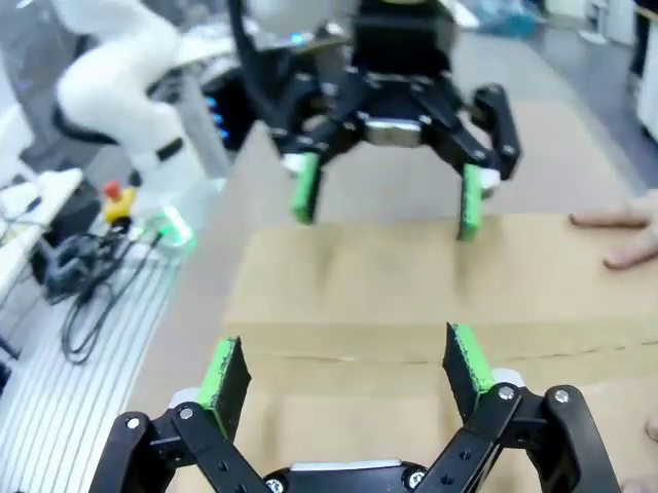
Query: Estimate how far from the lens pixel (23, 399) is. (Unit: metres) Round it.
Result: 0.48
Query: Answer this for the image: pixel (607, 19) closer to the camera than pixel (415, 278)?
Result: Nope.
Query: Of pixel (314, 271) and pixel (565, 465), which one is farther from the camera?
Result: pixel (314, 271)
Query: Depth to pixel (559, 224), please. (Unit: metres) Round it.
Result: 0.25
